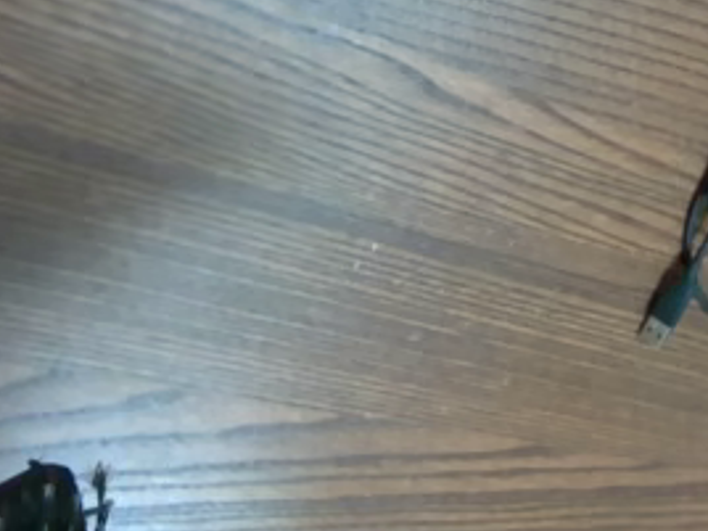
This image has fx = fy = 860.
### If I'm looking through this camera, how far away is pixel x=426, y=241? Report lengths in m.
0.383 m

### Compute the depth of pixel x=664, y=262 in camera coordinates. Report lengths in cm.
41.6 cm

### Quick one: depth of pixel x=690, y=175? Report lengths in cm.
40.4 cm

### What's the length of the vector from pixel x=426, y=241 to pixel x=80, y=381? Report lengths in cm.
15.1 cm

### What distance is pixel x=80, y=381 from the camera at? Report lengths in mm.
369 mm

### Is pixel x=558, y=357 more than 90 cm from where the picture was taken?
Nope

